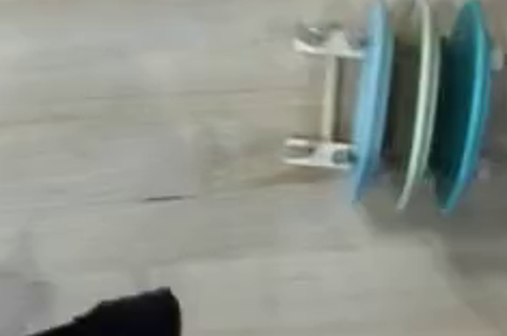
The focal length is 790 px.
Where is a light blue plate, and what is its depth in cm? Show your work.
Location: (378, 54)
Opposite edges: (358, 199), (386, 1)
Span in the image = √((386 − 358)² + (199 − 1)²) = 200 px
Real span ≈ 10.2 cm
Depth = focal length × real span ÷ span in the image = 790 × 10.2 ÷ 200 = 40.3 cm
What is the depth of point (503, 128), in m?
0.491
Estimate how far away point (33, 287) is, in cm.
54.0
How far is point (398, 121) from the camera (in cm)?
48.7
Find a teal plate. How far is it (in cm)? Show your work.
Location: (464, 80)
Opposite edges: (450, 210), (477, 1)
Span in the image = √((477 − 450)² + (210 − 1)²) = 211 px
Real span ≈ 10.6 cm
Depth = focal length × real span ÷ span in the image = 790 × 10.6 ÷ 211 = 39.7 cm
